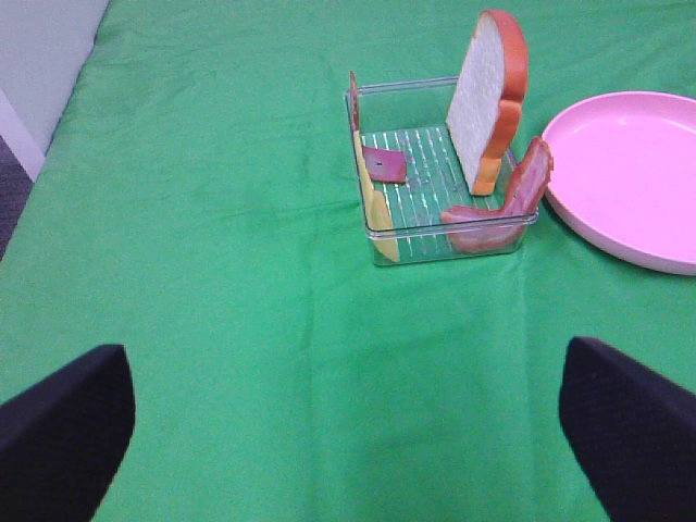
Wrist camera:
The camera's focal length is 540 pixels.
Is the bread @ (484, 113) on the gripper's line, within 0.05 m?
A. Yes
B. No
B
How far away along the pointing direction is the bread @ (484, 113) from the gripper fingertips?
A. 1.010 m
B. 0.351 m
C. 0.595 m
B
